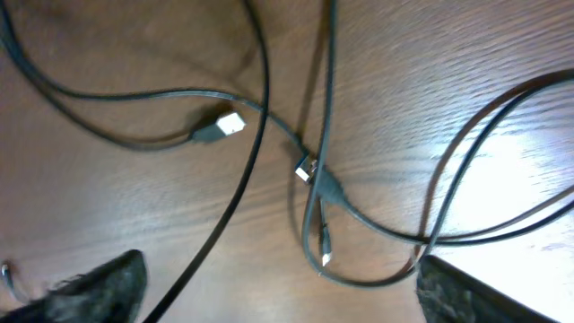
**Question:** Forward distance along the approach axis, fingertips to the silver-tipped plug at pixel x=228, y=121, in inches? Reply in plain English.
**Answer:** For the fingertips to be even with the silver-tipped plug at pixel x=228, y=121, the arm must advance 3.6 in.

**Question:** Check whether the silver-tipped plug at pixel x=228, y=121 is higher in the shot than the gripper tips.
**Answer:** Yes.

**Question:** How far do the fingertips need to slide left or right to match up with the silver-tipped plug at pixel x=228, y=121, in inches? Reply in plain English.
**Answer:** The TCP must translate sideways to align with the silver-tipped plug at pixel x=228, y=121, by 1.3 in left.

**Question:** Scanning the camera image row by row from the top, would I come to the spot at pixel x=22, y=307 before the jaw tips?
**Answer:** No.

